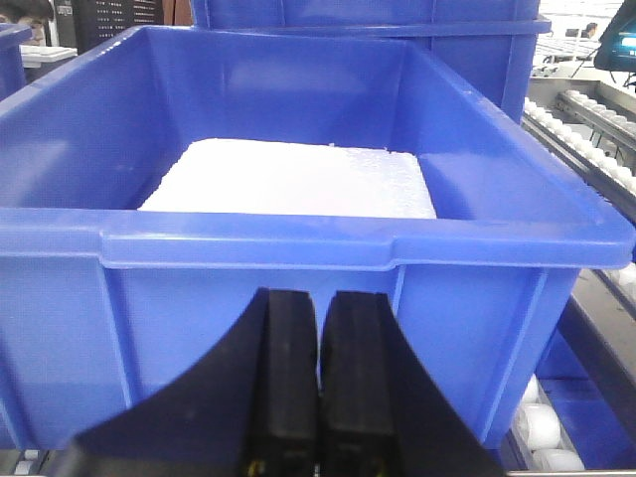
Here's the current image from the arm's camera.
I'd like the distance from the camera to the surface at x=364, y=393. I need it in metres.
0.080 m
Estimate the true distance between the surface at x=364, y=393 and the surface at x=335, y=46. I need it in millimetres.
593 mm
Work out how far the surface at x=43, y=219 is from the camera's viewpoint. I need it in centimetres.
21.2 cm
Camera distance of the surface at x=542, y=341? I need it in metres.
0.259 m
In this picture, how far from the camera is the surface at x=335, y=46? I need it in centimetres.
62.0 cm
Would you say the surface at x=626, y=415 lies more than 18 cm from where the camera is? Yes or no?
yes
